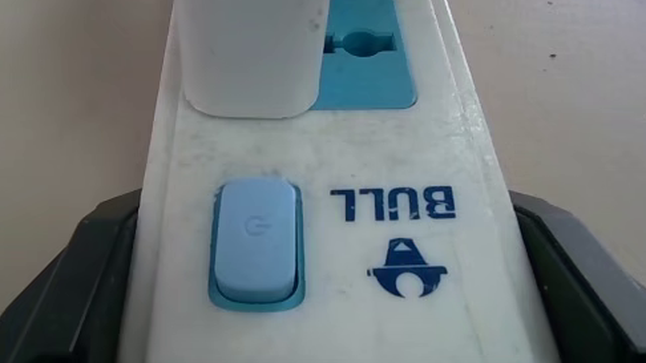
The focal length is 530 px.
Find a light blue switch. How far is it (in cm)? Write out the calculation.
Position in the image: (255, 224)
Opposite edges: (254, 178), (254, 302)
Apparent span = 302 - 178 = 124 px
Actual span: about 1.9 cm
Distance from the camera = focal length * actual span / apparent span = 530 * 1.9 / 124 = 8.1 cm
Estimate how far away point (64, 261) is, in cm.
7.1
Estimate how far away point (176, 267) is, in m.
0.074
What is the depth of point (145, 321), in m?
0.070
